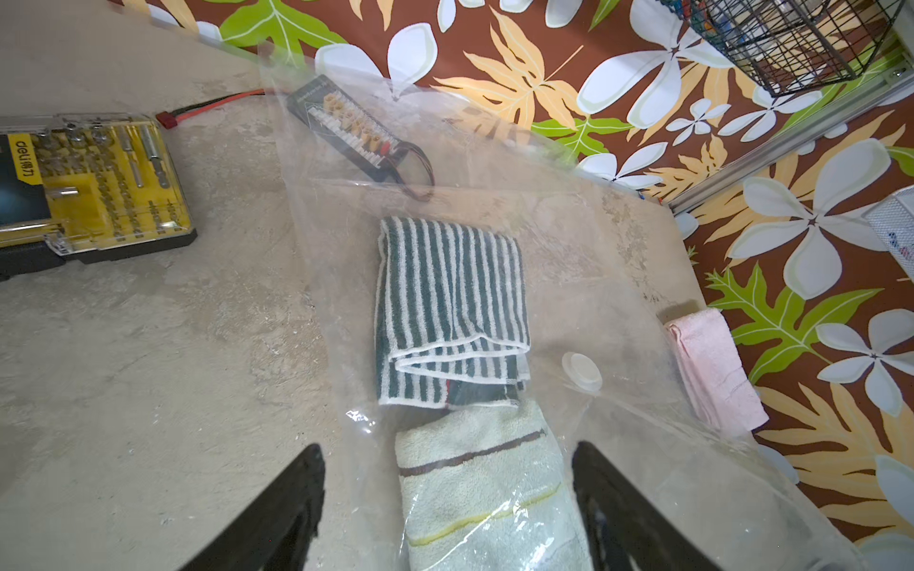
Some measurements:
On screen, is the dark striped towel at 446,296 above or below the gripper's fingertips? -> above
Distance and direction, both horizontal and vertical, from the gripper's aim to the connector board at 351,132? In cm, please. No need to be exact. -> left: 13 centimeters / up: 6 centimeters
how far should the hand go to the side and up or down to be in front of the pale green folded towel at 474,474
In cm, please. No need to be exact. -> right: 2 centimeters / down: 20 centimeters
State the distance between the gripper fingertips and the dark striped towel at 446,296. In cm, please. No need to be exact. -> 26 centimeters
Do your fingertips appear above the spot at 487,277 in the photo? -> no
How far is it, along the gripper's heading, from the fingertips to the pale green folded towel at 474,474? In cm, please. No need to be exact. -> 13 centimeters
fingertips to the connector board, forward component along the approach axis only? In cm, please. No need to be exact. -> 38 centimeters
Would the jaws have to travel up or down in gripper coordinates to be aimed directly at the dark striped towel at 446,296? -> down
